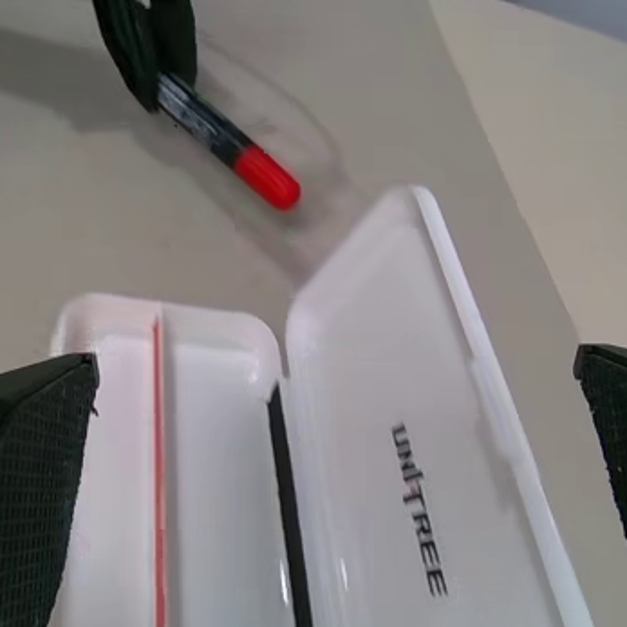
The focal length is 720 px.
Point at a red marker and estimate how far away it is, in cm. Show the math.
Pixel: (190, 111)
Edge pixels: (160, 84), (295, 202)
Span in pixels = √((295 − 160)² + (202 − 84)²) = 179 px
Physical span ≈ 8.5 cm
Depth = focal length × physical span / span in pixels = 720 × 8.5 / 179 = 34.2 cm
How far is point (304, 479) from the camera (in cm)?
26.1
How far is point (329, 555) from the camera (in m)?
0.242
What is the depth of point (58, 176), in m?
0.345
